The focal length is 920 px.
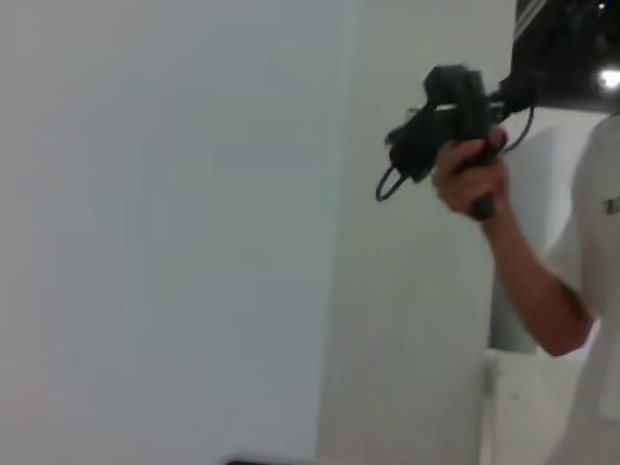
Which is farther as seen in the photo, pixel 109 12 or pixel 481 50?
pixel 481 50

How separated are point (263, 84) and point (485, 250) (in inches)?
46.66

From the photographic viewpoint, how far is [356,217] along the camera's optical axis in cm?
194.1

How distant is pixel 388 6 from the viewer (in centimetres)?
201.4

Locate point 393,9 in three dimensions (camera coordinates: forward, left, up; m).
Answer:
(2.013, -0.182, 0.488)

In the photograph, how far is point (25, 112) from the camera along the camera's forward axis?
0.820 meters

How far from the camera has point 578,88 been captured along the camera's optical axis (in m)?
4.655

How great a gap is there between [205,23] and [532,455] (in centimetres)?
120.1

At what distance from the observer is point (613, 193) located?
1.114 m

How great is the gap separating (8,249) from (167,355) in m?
0.166

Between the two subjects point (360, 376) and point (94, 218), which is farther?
point (360, 376)

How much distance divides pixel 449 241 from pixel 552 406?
393 millimetres

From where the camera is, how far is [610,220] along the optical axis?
111.2 centimetres

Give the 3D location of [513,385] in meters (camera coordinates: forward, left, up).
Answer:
(1.827, -0.398, -0.301)

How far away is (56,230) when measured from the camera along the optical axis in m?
0.811

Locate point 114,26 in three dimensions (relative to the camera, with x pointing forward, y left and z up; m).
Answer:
(0.836, 0.177, 0.187)

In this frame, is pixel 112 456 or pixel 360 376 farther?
pixel 360 376

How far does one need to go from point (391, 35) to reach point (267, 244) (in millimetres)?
1276

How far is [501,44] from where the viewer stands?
201.0cm

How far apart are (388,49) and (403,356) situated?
2.172 feet

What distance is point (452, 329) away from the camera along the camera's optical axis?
190.8cm
